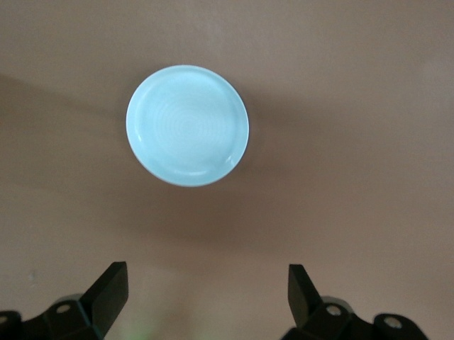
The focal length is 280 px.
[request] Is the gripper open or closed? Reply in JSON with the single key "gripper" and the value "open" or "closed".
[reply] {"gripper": "open"}
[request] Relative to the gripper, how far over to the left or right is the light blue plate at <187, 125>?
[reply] Looks like 5.1 cm to the left.
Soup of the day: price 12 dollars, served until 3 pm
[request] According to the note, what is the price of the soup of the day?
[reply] 12 dollars
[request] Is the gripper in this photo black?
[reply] Yes, it's black.
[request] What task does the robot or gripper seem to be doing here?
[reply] Probably reaching for a plate
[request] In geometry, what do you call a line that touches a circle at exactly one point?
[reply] A line that touches a circle at exactly one point is called a tangent.
